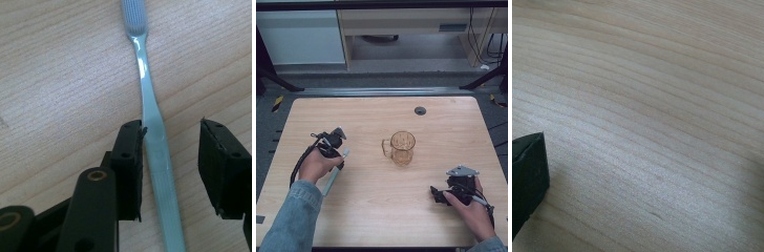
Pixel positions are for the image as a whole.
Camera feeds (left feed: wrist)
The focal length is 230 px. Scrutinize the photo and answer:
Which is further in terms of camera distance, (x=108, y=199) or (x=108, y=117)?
(x=108, y=117)

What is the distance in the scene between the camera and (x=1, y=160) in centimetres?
14.0

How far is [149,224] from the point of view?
0.456 ft

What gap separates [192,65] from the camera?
12.6 centimetres

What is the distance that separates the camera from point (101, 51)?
0.422 feet

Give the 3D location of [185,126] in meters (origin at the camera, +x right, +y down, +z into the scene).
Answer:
(0.035, 0.000, 0.131)

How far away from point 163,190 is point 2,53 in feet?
0.390

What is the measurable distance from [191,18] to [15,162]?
131 millimetres

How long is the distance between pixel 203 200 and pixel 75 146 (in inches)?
3.30

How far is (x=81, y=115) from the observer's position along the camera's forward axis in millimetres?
134

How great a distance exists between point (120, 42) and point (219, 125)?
0.238 ft

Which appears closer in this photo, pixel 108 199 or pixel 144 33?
pixel 108 199

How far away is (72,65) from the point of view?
131mm

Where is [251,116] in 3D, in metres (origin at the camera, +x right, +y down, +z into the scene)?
(0.074, -0.006, 0.127)

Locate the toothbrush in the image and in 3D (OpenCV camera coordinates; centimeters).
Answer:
(151, 139), at (1.5, 0.8, 13.0)

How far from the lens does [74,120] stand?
13.4cm

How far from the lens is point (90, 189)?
6.6cm
